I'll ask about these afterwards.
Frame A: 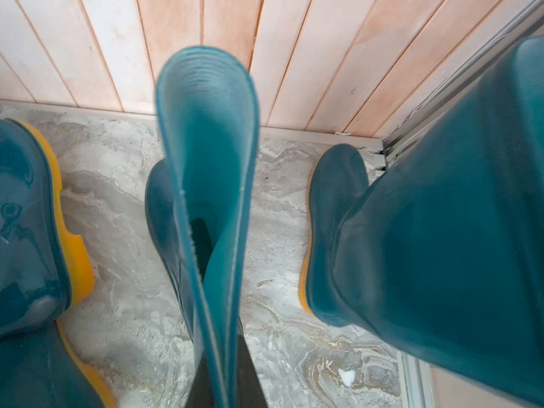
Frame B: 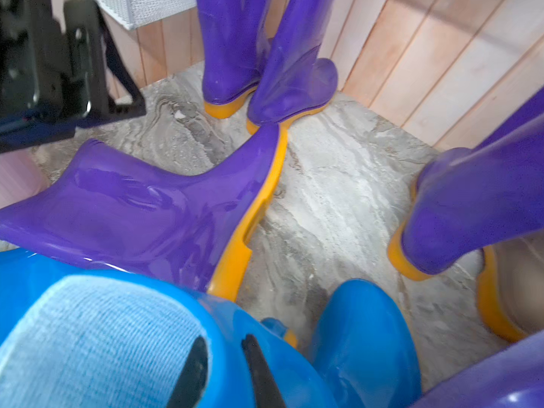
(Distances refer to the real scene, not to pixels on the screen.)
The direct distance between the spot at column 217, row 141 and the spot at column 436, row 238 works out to 31.4 cm.
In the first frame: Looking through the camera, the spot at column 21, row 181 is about 23.7 cm away.
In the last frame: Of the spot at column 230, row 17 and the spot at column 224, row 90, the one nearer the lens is the spot at column 230, row 17.
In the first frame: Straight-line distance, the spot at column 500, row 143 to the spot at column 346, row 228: 15.4 cm.
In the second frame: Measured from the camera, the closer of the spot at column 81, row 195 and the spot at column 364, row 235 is the spot at column 81, row 195.
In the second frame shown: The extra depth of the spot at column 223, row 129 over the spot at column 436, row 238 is 11.6 cm.
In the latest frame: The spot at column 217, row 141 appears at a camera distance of 41.0 cm.
